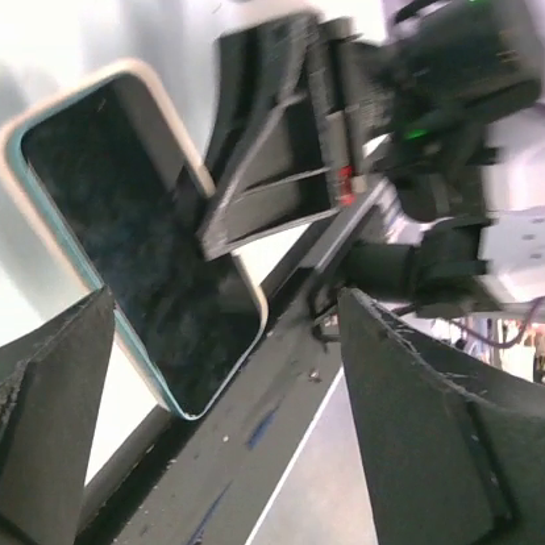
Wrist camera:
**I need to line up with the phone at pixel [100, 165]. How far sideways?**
Approximately 4.8 centimetres left.

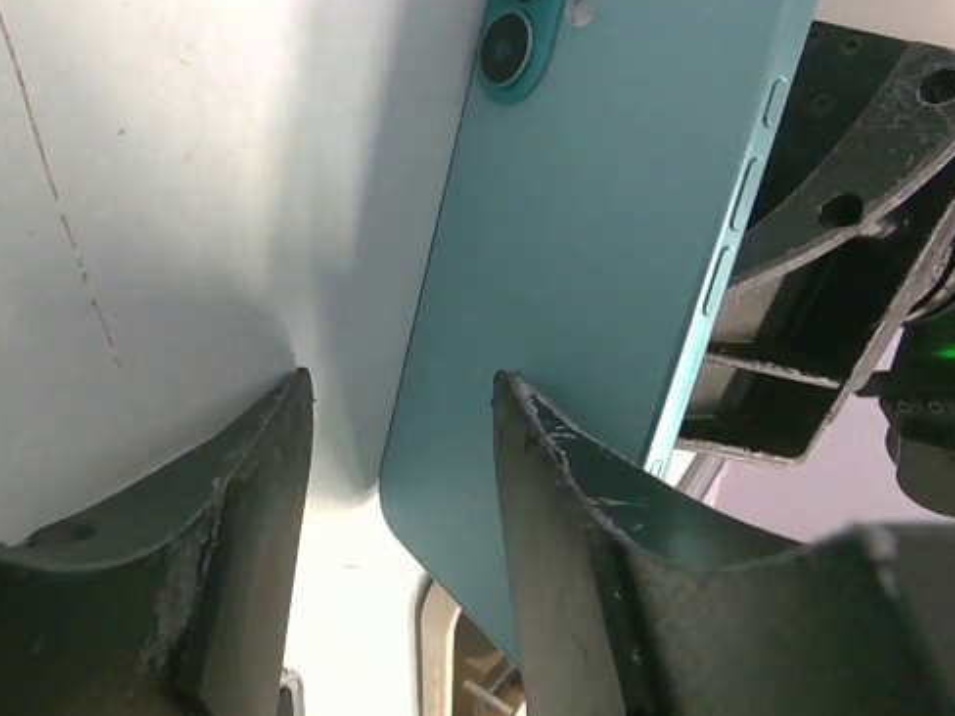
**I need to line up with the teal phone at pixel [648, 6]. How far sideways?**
Approximately 4.4 centimetres right.

